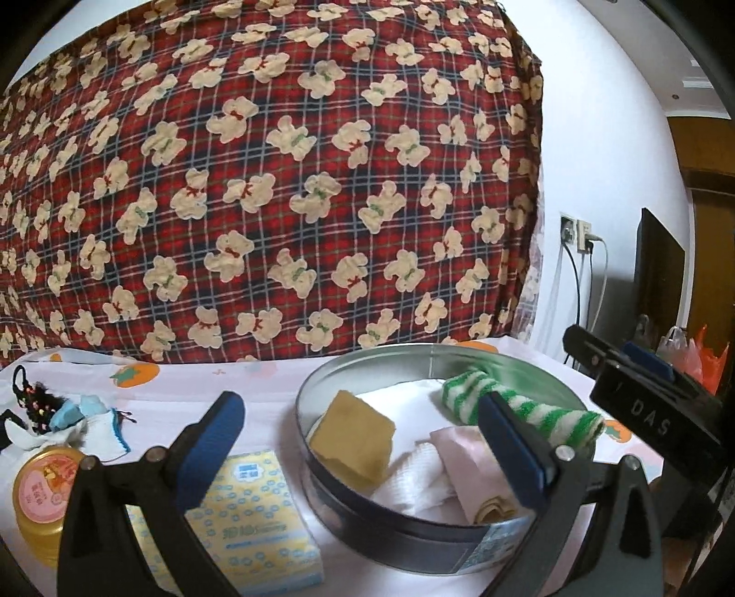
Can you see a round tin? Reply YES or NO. YES
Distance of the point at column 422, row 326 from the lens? 51.4 centimeters
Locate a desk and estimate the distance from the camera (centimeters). column 258, row 381, 37.4 centimeters
